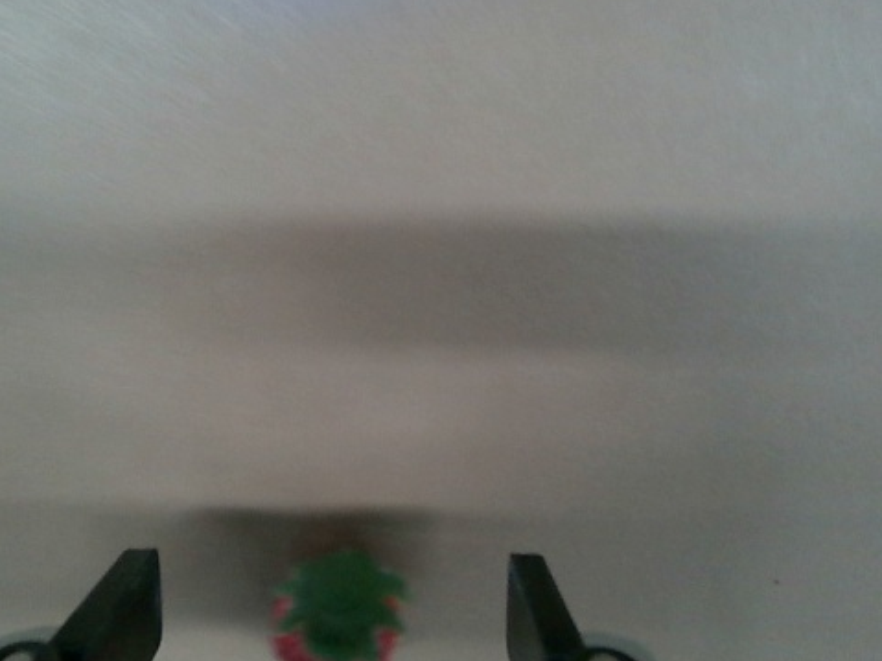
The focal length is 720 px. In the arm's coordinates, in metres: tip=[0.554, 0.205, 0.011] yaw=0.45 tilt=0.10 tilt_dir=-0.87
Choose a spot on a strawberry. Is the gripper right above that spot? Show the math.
Strawberry: at (334, 614)
Where the gripper would land: (340, 551)
Offset right in the image ≈ -0.002 m
Offset up in the image ≈ -0.008 m
Image right, in the arm's axes = (cos(yaw), sin(yaw)) = (cos(0.45), sin(0.45)) = (0.900, 0.435)
Image up, in the arm's axes = (-sin(yaw), cos(yaw)) = (-0.435, 0.900)
Move = offset right × image right + offset up × image up = -0.002 × (0.900, 0.435) + (-0.008) × (-0.435, 0.900) = (0.002, -0.008) m
Goal = tip + move = (0.554, 0.205) + (0.002, -0.008) = (0.556, 0.197) m
Length of the move = √(0.002² + (-0.008)²) = 0.008 m
Lined up (within 0.02 m)? 0.008 < 0.02, so yes
